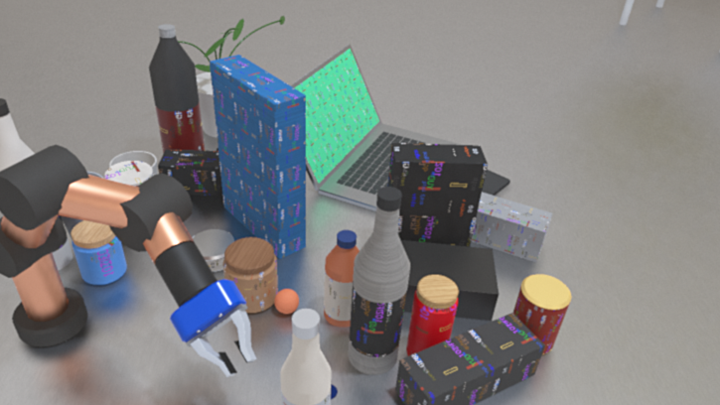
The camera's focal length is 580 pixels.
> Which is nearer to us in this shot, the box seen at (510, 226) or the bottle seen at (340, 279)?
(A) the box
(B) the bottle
(B)
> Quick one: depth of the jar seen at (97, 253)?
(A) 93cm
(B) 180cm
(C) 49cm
(A)
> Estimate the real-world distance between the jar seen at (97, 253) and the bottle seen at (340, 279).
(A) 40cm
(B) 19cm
(A)
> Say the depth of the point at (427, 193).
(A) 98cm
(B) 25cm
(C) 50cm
(A)
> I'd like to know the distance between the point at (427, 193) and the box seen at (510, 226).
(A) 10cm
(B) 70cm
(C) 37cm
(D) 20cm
(D)
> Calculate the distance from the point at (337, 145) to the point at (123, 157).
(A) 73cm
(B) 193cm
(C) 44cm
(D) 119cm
(C)
